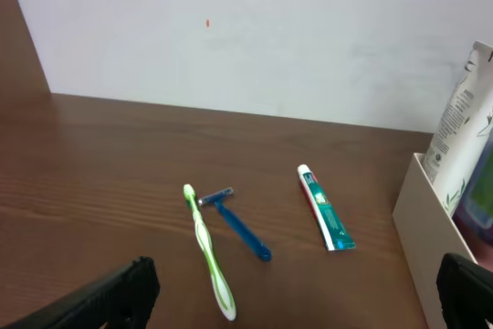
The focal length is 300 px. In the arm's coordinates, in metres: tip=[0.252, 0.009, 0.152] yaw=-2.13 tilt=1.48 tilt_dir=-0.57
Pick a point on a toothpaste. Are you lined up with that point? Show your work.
Toothpaste: at (336, 237)
Going straight down, the gripper lands: below the image
Gap right in the image: about 0.065 m
Gap up in the image: about 0.171 m
Image right, in the arm's axes = (cos(yaw), sin(yaw)) = (cos(-2.13), sin(-2.13)) = (-0.531, -0.848)
Image up, in the arm's axes = (-sin(yaw), cos(yaw)) = (0.848, -0.531)
Move = gap right * image right + gap up * image up = 0.065 * (-0.531, -0.848) + 0.171 * (0.848, -0.531) = (0.110, -0.146) m
Goal = tip + move = (0.252, 0.009) + (0.110, -0.146) = (0.362, -0.137) m
Distance to move = sqrt(0.110^2 + (-0.146)^2) = 0.183 m
Lined up (within 0.02 m)? 0.183 >= 0.02, so no
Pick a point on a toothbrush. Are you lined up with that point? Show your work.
Toothbrush: at (225, 297)
Going straight down, the gripper lands: below the image
Gap right in the image: about -0.041 m
Gap up in the image: about 0.091 m
Image right, in the arm's axes = (cos(yaw), sin(yaw)) = (cos(-2.13), sin(-2.13)) = (-0.531, -0.848)
Image up, in the arm's axes = (-sin(yaw), cos(yaw)) = (0.848, -0.531)
Move = gap right * image right + gap up * image up = -0.041 * (-0.531, -0.848) + 0.091 * (0.848, -0.531) = (0.099, -0.014) m
Goal = tip + move = (0.252, 0.009) + (0.099, -0.014) = (0.351, -0.005) m
Distance to move = sqrt(0.099^2 + (-0.014)^2) = 0.100 m
Lined up (within 0.02 m)? 0.100 >= 0.02, so no
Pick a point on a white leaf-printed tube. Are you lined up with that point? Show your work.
White leaf-printed tube: at (477, 97)
Going straight down, the gripper lands: below the image
Gap right in the image: about 0.159 m
Gap up in the image: about 0.181 m
Image right, in the arm's axes = (cos(yaw), sin(yaw)) = (cos(-2.13), sin(-2.13)) = (-0.531, -0.848)
Image up, in the arm's axes = (-sin(yaw), cos(yaw)) = (0.848, -0.531)
Move = gap right * image right + gap up * image up = 0.159 * (-0.531, -0.848) + 0.181 * (0.848, -0.531) = (0.069, -0.231) m
Goal = tip + move = (0.252, 0.009) + (0.069, -0.231) = (0.321, -0.222) m
Distance to move = sqrt(0.069^2 + (-0.231)^2) = 0.241 m
Lined up (within 0.02 m)? 0.241 >= 0.02, so no
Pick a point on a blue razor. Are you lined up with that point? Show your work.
Blue razor: at (214, 199)
Going straight down, the gripper lands: below the image
Gap right in the image: about -0.080 m
Gap up in the image: about 0.227 m
Image right, in the arm's axes = (cos(yaw), sin(yaw)) = (cos(-2.13), sin(-2.13)) = (-0.531, -0.848)
Image up, in the arm's axes = (-sin(yaw), cos(yaw)) = (0.848, -0.531)
Move = gap right * image right + gap up * image up = -0.080 * (-0.531, -0.848) + 0.227 * (0.848, -0.531) = (0.235, -0.053) m
Goal = tip + move = (0.252, 0.009) + (0.235, -0.053) = (0.487, -0.044) m
Distance to move = sqrt(0.235^2 + (-0.053)^2) = 0.241 m
Lined up (within 0.02 m)? 0.241 >= 0.02, so no
